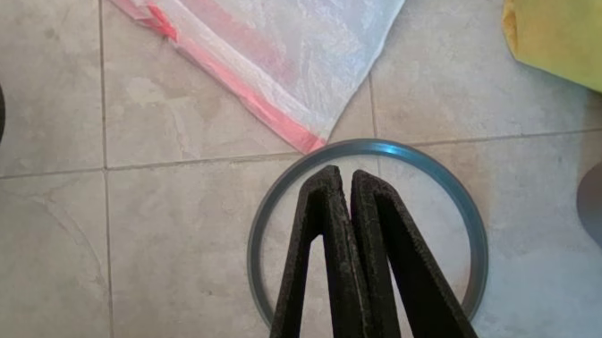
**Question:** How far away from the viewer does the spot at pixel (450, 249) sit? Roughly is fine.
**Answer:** 0.61 meters.

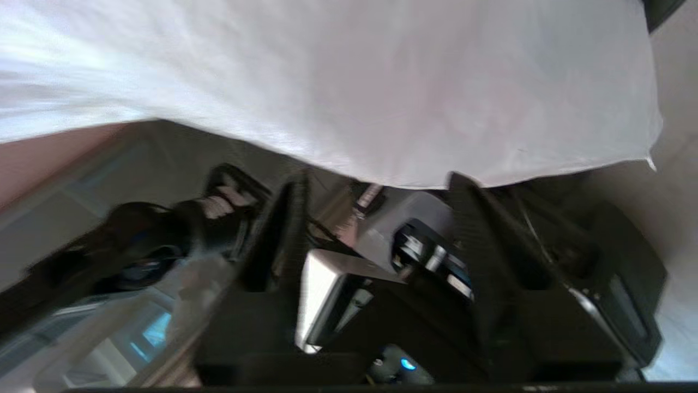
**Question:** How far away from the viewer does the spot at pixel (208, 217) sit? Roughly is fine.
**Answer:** 0.44 meters.

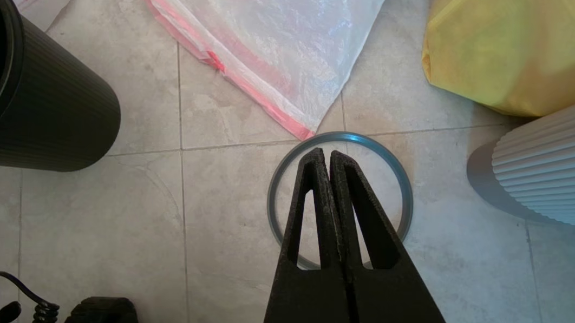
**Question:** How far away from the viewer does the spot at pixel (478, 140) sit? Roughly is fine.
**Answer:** 0.61 meters.

